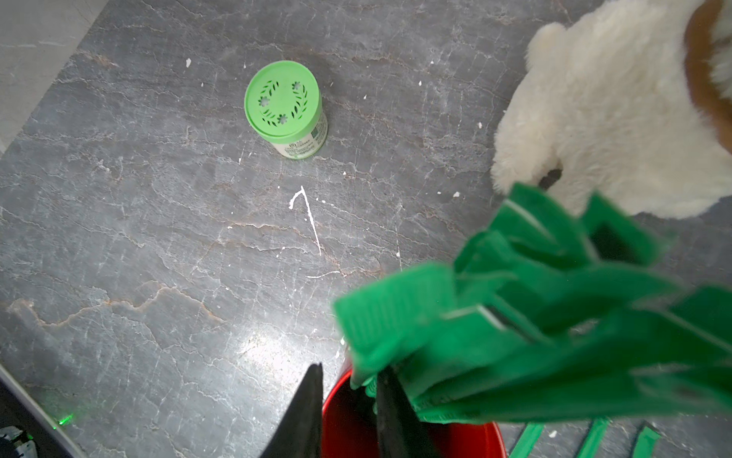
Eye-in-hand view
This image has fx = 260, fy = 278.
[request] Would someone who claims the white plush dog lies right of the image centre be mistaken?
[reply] No
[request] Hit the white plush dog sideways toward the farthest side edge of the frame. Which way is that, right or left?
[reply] Left
